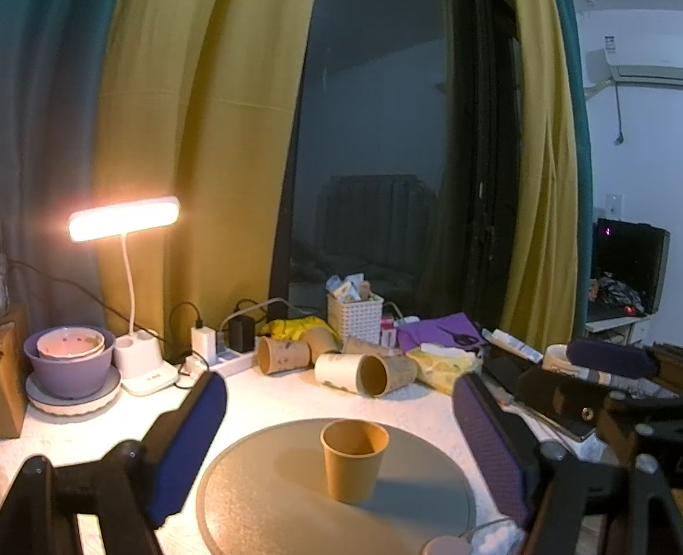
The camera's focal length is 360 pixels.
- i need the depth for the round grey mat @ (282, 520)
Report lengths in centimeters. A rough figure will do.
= 30
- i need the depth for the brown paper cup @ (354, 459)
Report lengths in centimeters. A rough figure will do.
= 31
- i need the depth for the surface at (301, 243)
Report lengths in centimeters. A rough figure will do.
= 86
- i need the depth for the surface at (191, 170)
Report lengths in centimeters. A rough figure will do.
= 57
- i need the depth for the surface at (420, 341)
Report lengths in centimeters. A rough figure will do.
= 76
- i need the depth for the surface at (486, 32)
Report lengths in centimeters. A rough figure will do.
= 112
